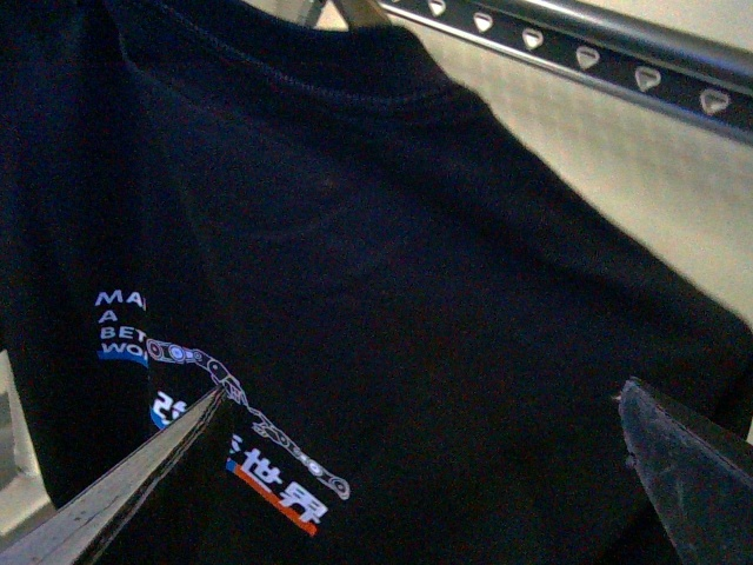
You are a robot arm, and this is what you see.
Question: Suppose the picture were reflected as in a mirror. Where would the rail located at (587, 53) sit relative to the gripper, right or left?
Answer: left

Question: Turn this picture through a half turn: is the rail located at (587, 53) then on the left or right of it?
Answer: left

